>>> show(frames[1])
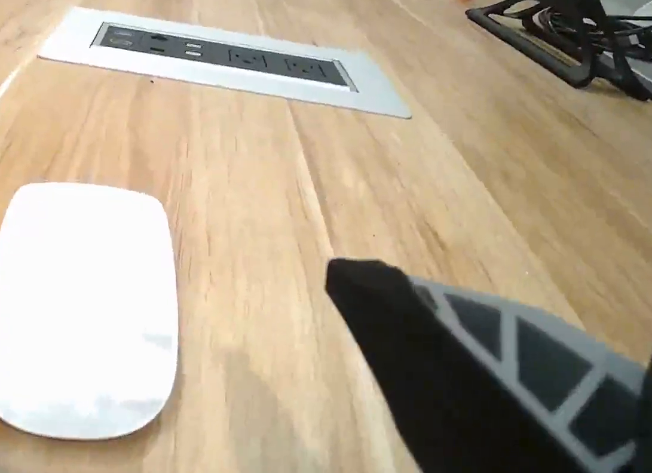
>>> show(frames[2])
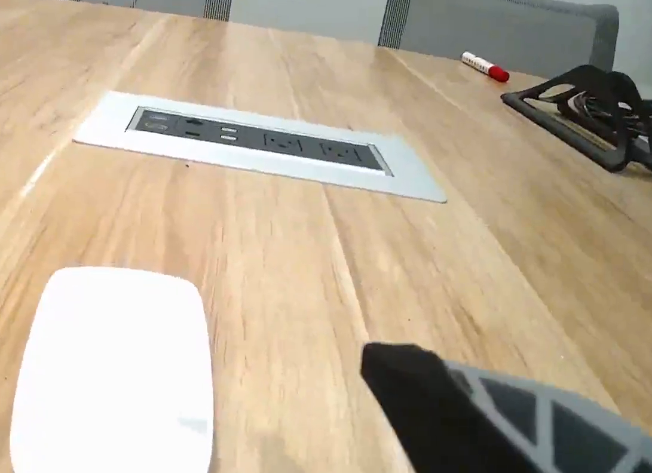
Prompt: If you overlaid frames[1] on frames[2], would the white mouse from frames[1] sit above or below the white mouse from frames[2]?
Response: above

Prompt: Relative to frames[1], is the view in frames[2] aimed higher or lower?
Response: higher

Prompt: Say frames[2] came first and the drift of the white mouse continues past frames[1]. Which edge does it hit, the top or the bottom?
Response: the top

